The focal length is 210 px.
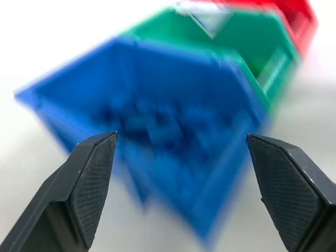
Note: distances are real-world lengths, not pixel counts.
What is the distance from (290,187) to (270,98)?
136 millimetres

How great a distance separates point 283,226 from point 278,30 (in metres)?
0.234

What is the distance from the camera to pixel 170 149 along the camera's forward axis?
193mm

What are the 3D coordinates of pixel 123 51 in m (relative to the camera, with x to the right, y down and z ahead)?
(-0.048, -0.081, 0.222)

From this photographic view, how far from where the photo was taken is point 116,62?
22.9 centimetres

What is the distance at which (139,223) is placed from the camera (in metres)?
0.150

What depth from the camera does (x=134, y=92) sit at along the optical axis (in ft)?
0.806

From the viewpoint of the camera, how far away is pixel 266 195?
0.081 meters

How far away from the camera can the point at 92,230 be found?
2.75 inches

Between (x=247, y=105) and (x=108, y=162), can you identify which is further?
(x=247, y=105)

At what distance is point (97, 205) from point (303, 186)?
6.8 cm

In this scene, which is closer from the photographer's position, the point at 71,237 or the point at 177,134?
the point at 71,237

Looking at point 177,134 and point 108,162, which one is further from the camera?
point 177,134

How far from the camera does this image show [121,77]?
0.236 m

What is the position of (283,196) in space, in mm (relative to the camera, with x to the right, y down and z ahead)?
(40, 24, 71)

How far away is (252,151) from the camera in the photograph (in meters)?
0.094

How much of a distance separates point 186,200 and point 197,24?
26.6 cm

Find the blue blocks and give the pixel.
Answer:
(157, 127)
